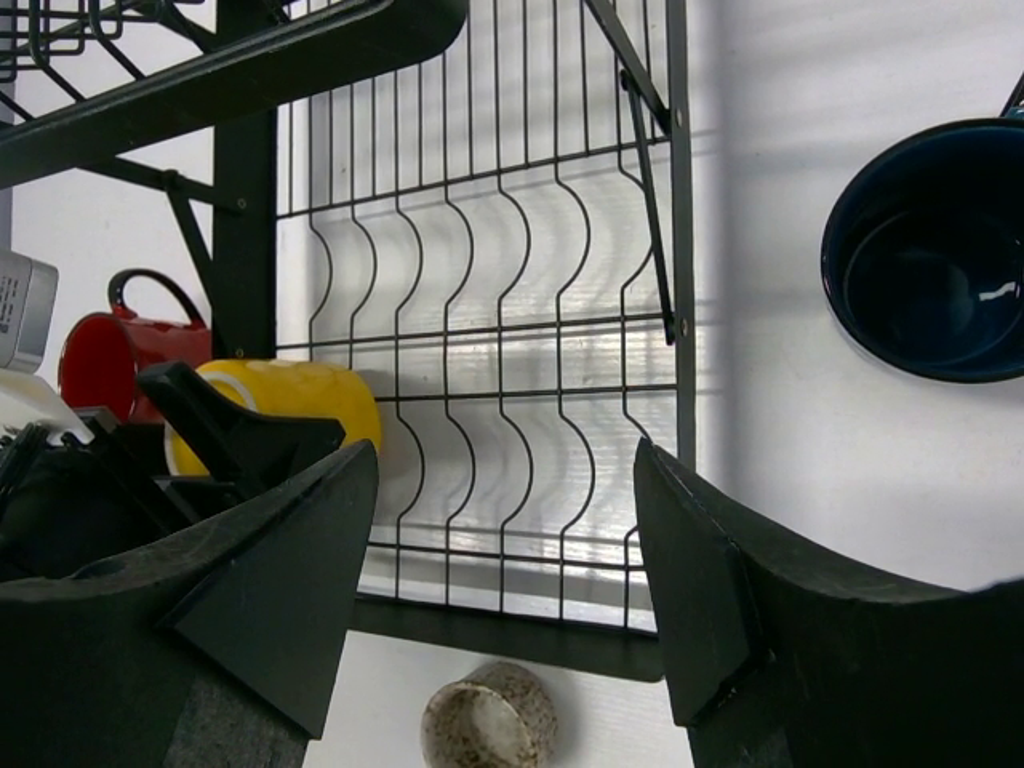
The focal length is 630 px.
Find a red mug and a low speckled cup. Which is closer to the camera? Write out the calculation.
Red mug: at (108, 348), depth ≈ 44.5 cm
Low speckled cup: at (492, 719), depth ≈ 37.0 cm
Comparison: 37.0 < 44.5
Closer to the camera: low speckled cup
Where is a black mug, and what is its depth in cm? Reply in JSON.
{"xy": [922, 247], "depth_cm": 28.5}
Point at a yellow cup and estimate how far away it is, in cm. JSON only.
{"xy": [272, 388], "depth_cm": 32.7}
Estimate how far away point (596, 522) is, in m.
0.353
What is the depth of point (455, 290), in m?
0.395
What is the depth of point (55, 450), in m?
0.236
